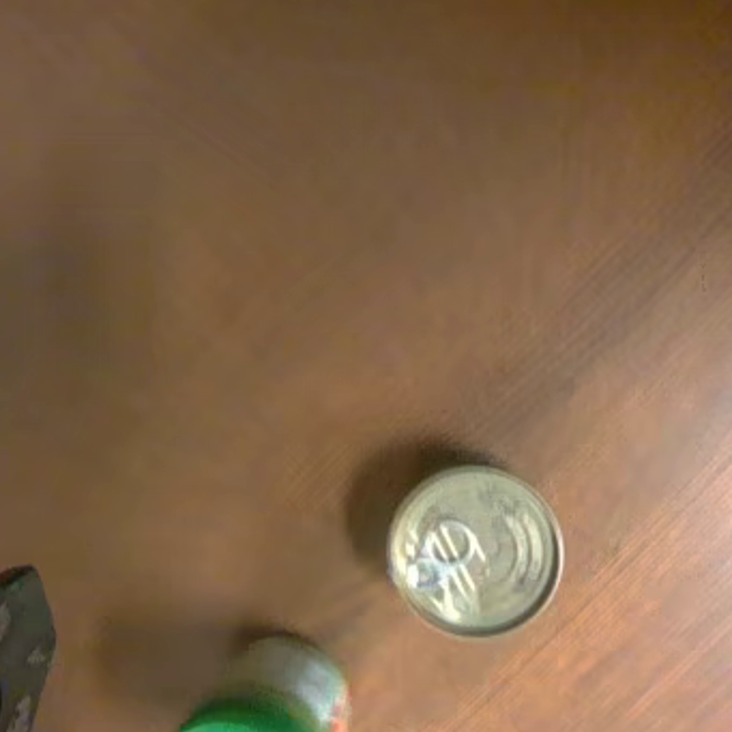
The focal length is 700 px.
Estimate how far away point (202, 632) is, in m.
0.36
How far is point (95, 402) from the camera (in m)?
0.36
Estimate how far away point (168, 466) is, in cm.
36.1
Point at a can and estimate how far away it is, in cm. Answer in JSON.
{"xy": [475, 539], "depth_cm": 31.1}
